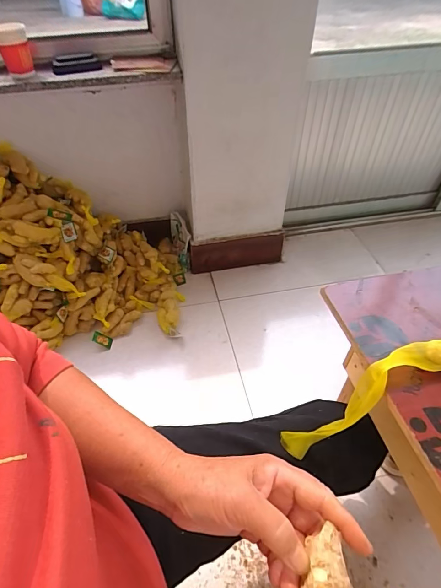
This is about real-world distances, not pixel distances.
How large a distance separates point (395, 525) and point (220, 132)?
3.415 ft

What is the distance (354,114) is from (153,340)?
3.433 ft

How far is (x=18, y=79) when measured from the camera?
79.3 centimetres

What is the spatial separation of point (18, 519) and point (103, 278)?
923mm

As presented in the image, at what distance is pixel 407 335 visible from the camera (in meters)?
0.45

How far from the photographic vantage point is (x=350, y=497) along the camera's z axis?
738mm

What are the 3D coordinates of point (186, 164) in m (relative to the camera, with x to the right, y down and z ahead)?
(-0.109, -0.408, 1.120)

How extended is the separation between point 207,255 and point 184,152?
0.33 meters

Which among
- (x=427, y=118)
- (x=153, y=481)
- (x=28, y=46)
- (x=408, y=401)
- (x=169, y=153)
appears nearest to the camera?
(x=153, y=481)

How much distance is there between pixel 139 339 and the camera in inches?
40.06

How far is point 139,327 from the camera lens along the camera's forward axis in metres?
1.08

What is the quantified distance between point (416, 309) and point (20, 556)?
498 mm

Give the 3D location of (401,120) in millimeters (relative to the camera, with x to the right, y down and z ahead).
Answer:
(654, -627, 1318)

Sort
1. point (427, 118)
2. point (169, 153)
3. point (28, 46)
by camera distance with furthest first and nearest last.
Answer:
point (427, 118), point (169, 153), point (28, 46)

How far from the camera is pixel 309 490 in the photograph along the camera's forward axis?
251 millimetres

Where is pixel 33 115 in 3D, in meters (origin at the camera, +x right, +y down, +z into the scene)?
(-0.594, -0.565, 1.104)

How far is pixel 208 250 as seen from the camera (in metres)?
1.19

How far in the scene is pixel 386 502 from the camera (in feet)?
2.41

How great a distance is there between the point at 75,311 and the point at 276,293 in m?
0.64

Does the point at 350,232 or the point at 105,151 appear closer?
the point at 105,151

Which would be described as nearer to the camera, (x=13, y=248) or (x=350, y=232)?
(x=13, y=248)

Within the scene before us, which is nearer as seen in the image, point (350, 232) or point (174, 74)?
point (174, 74)

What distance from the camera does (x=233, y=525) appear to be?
0.23m
